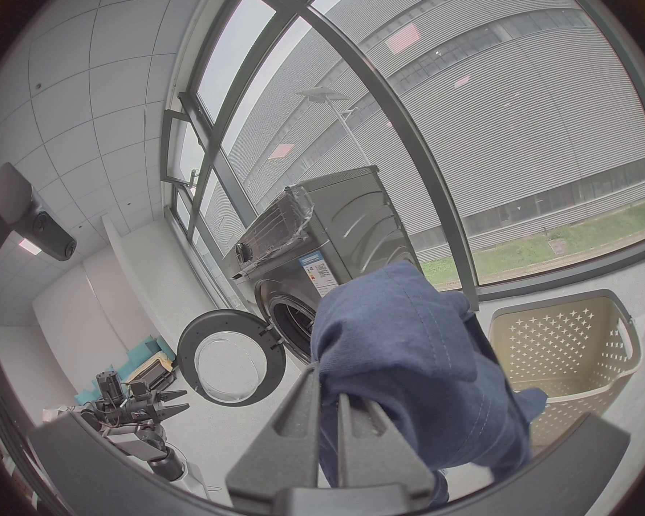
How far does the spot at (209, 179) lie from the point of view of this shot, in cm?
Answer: 203.6 cm or so.
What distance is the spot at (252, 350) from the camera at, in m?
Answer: 0.667 m.
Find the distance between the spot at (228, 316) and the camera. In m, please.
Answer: The depth is 0.663 m.
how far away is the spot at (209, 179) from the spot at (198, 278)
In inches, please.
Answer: 96.7 in or so.
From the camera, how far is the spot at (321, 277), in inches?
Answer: 14.6 in from the camera.
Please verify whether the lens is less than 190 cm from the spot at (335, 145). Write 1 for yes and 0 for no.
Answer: 1
